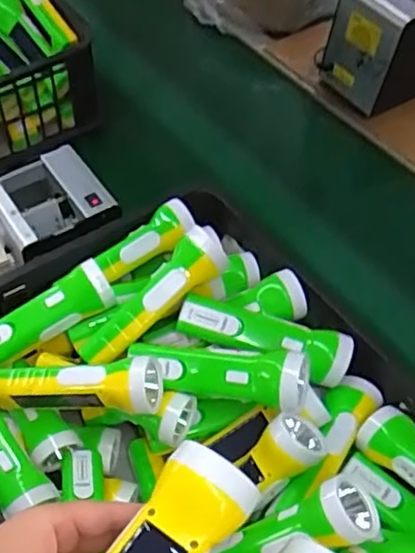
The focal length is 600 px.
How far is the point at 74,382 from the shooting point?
546 mm

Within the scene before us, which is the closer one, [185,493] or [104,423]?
[185,493]

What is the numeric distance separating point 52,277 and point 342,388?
33.2 cm

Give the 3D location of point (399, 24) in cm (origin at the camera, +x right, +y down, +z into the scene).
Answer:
(25.6, -33.4, 99.3)

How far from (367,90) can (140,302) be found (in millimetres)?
644

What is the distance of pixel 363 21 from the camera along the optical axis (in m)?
1.049

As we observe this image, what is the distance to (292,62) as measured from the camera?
1187 millimetres

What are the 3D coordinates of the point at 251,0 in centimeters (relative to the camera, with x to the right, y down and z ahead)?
(6.3, -45.6, 119.1)

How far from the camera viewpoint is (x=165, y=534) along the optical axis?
30.0cm

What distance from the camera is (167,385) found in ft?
1.900

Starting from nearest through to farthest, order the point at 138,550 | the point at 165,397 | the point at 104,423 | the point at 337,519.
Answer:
the point at 138,550 → the point at 337,519 → the point at 165,397 → the point at 104,423

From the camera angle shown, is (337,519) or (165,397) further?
(165,397)

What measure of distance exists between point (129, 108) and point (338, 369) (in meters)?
0.863

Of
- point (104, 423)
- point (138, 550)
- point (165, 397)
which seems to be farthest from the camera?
point (104, 423)

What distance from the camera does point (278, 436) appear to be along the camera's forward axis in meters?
0.543

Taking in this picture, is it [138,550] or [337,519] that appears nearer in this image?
[138,550]

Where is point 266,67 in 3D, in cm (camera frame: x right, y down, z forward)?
(9.5, -36.2, 123.4)

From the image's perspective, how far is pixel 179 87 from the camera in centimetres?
129.0

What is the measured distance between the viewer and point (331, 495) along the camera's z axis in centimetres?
47.4

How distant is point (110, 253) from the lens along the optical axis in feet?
2.259

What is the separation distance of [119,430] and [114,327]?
12.8cm

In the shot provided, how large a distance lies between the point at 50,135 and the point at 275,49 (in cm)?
45.3

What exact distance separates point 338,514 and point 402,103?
79.9 centimetres
